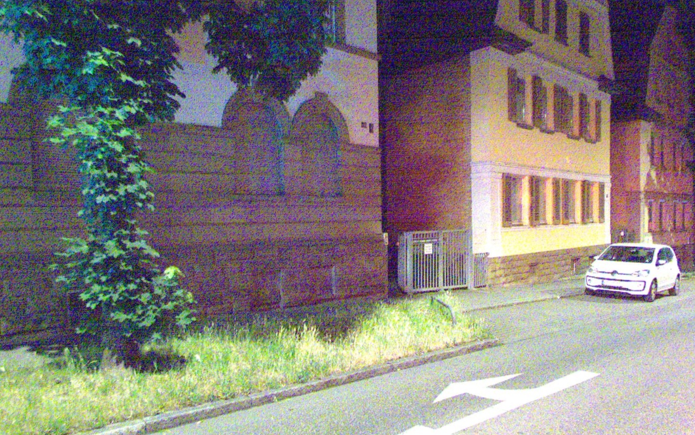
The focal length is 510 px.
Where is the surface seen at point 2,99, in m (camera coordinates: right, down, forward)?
(-4.52, -1.49, 6.36)

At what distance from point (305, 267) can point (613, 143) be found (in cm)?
1685

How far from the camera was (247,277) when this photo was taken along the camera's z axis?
8.94 meters

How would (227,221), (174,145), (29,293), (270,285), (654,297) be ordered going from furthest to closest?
1. (654,297)
2. (270,285)
3. (227,221)
4. (174,145)
5. (29,293)

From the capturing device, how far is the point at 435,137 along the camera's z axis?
53.8 ft

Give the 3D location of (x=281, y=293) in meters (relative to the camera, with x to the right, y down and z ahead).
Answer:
(-1.27, 1.40, 9.59)

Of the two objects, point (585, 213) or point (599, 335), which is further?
point (585, 213)

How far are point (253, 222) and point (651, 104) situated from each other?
21777mm

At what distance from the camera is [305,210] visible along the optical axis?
10.0 meters

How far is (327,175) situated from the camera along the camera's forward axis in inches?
420

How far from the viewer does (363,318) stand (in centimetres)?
736

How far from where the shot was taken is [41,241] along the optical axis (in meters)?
6.60

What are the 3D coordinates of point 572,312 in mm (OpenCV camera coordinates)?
(4665, 1915, 11051)

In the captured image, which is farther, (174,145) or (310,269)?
(310,269)

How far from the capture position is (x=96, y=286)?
453 cm

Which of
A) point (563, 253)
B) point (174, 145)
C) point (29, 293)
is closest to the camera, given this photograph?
point (29, 293)

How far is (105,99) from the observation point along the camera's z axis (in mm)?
4619

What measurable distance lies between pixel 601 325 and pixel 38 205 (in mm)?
9429

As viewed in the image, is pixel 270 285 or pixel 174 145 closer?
pixel 174 145

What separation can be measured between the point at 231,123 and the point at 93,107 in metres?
4.41

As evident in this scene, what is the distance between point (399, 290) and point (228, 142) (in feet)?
20.0

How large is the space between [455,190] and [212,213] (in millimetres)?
9319

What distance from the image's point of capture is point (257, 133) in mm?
9409
